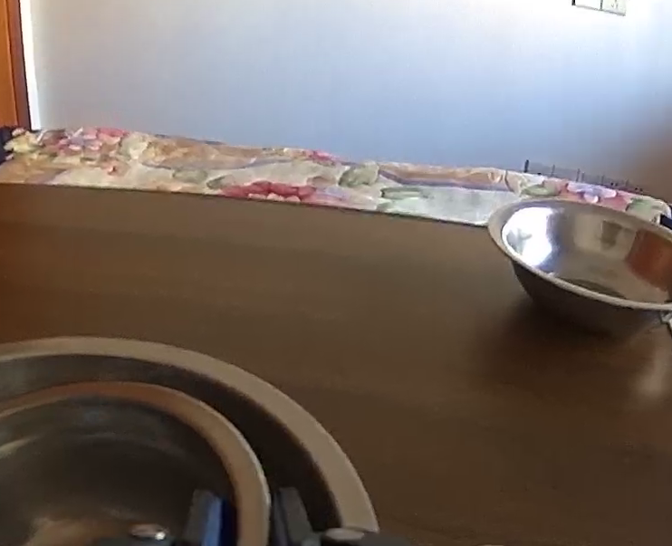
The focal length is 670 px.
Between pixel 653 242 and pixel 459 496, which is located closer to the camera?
pixel 459 496

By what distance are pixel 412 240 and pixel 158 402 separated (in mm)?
272

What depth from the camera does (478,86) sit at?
192.9 centimetres

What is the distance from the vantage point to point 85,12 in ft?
6.680

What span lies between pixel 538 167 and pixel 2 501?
2.019 metres

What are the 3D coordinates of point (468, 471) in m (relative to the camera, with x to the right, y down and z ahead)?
(0.049, 0.070, 0.229)

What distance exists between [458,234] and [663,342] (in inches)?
5.76

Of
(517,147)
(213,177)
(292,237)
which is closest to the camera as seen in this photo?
(292,237)

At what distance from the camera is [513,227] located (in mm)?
350

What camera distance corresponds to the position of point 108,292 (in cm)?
32.6

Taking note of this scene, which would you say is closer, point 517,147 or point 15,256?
point 15,256

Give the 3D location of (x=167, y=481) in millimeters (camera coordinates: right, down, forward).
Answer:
(-40, 50, 150)

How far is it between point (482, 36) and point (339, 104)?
0.495 m

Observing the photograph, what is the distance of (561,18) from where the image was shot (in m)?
1.793

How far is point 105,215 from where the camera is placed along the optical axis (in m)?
0.419

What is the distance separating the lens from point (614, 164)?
193.7 centimetres

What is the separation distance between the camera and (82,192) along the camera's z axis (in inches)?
17.98

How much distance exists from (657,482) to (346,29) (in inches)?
74.53

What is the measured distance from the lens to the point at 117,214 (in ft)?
1.376

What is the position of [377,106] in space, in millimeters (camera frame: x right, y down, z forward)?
(134, -517, 2019)

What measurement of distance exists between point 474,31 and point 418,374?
5.900 ft

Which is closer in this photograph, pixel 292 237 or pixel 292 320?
pixel 292 320

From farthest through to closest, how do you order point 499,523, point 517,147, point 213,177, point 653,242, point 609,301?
point 517,147 → point 213,177 → point 653,242 → point 609,301 → point 499,523
